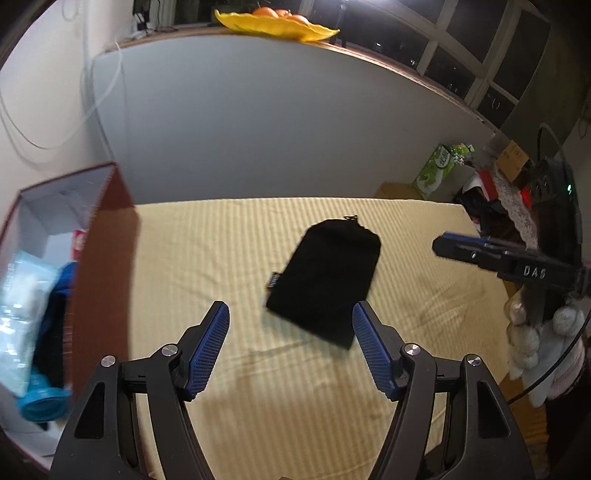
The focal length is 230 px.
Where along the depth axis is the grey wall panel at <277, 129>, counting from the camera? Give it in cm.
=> 55.8 centimeters
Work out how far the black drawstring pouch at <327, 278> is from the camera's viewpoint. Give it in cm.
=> 24.7 centimeters
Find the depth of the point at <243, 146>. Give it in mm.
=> 579 millimeters
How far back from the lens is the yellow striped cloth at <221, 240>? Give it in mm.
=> 271 millimeters
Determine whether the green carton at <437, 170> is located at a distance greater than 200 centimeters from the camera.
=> no
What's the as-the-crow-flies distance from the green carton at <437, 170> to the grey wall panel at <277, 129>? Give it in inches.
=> 25.6 inches
